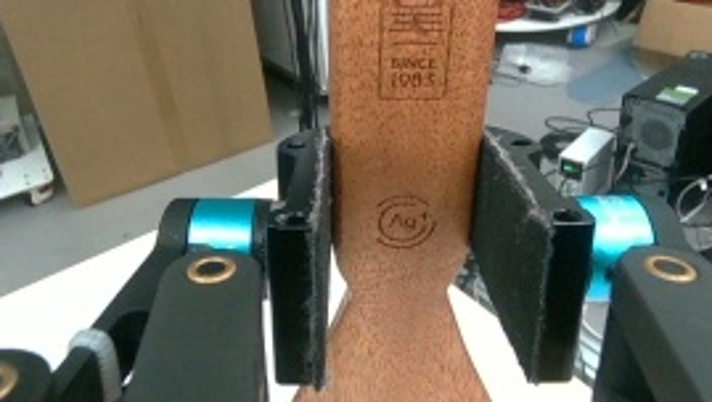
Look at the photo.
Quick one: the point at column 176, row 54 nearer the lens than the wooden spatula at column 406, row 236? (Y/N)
N
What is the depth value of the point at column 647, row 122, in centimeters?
~147.3cm
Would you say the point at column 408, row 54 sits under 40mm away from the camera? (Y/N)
N
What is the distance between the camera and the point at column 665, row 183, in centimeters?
~151.0cm
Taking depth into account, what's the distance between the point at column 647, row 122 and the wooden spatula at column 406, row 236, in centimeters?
~157.3cm
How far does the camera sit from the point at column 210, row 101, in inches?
~77.9in
